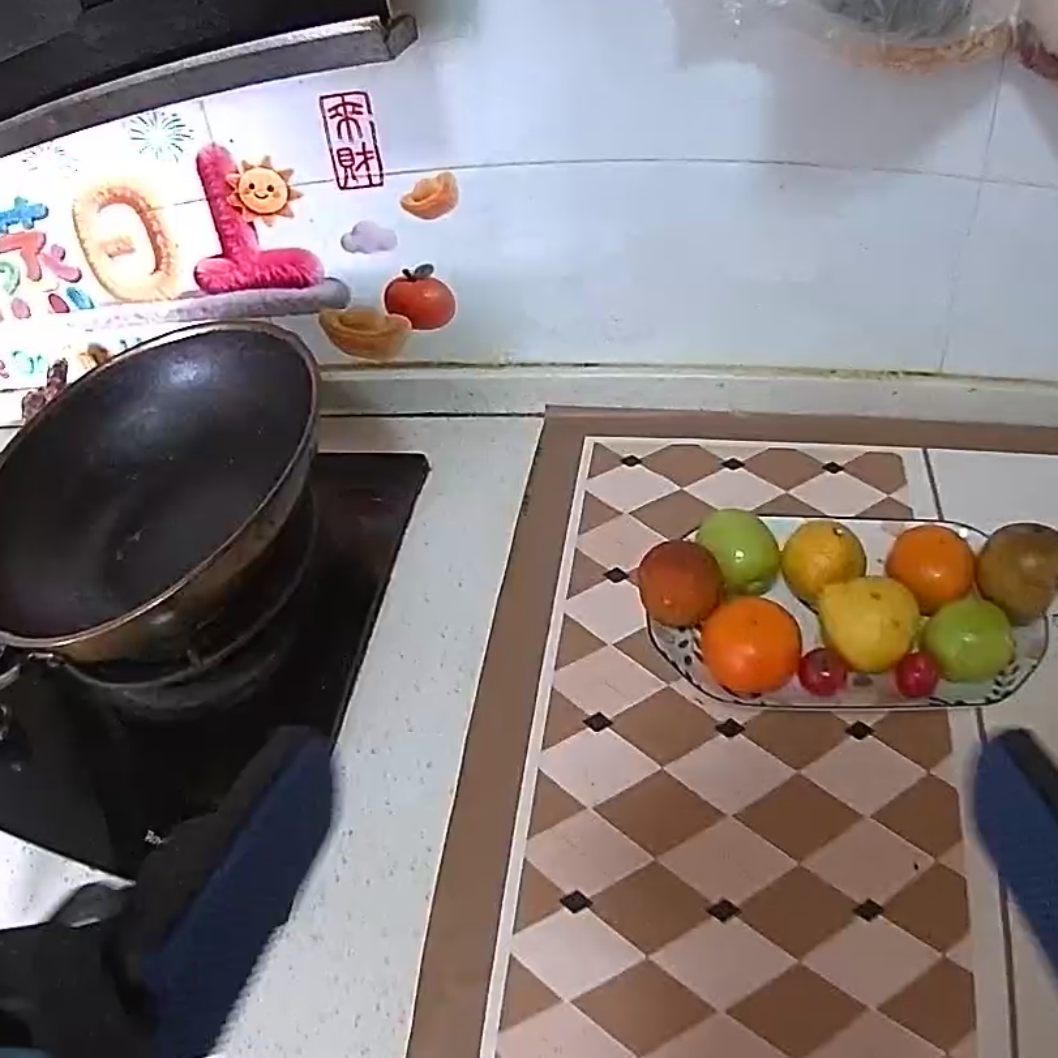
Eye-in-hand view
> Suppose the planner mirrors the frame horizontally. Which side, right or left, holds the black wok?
right
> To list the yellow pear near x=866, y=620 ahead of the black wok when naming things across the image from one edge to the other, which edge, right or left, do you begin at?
right
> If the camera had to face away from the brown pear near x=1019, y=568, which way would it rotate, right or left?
left
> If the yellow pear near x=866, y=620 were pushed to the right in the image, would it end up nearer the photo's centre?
no
